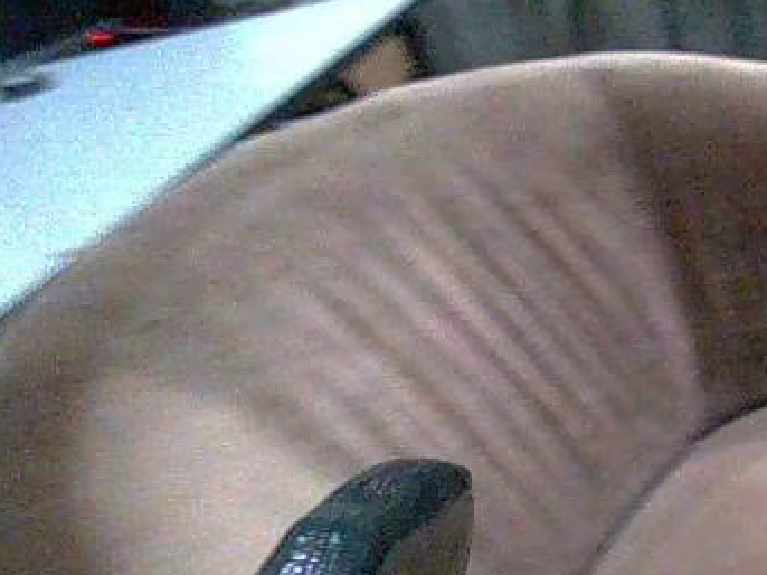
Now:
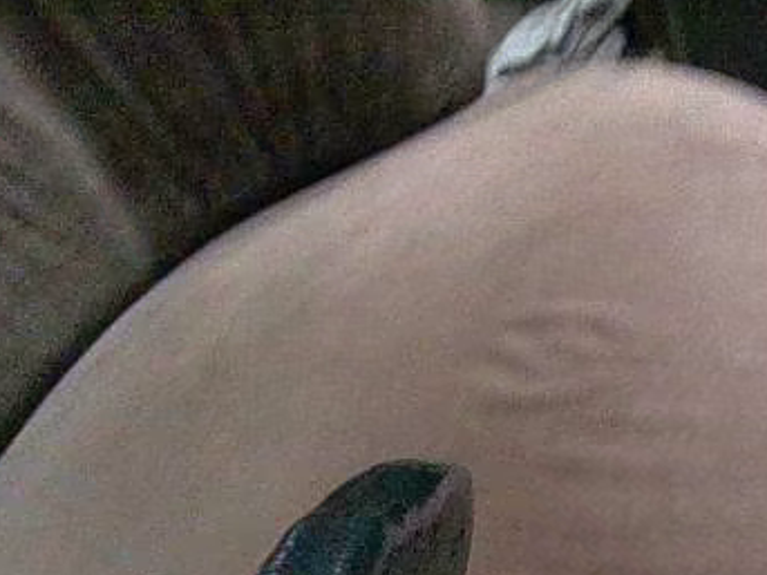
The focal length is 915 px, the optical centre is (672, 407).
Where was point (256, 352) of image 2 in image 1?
out of view
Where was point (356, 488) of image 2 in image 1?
on the gripper
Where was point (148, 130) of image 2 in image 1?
[730, 344]
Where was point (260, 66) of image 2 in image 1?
out of view
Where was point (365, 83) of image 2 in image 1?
out of view
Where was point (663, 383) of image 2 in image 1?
out of view
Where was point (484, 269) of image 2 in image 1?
out of view
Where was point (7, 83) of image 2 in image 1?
[662, 308]
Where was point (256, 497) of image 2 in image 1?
out of view
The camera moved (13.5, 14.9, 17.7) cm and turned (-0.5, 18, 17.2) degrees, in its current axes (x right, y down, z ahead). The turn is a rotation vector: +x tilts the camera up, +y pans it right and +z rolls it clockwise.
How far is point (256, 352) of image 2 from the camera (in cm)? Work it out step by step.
Match in image 1: out of view, so can't triangulate
Depth ≈ 47.9 cm
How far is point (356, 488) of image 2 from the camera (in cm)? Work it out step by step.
Match in image 1: it moves with the camera, so can't triangulate
Depth ≈ 8.7 cm
